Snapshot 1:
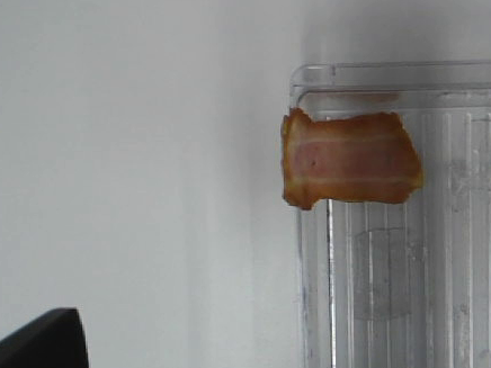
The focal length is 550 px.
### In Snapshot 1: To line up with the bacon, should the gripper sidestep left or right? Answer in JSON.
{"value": "right"}

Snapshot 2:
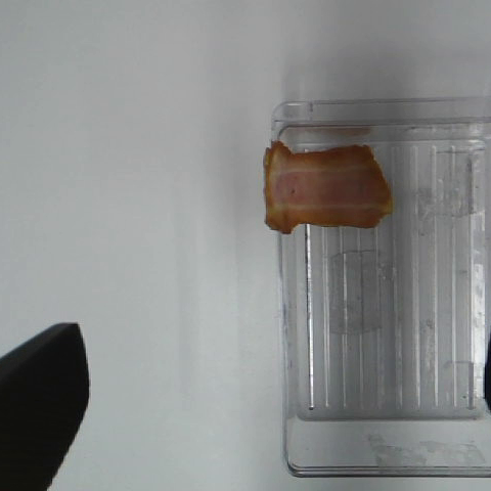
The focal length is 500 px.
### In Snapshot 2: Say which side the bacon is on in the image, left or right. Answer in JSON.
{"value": "right"}

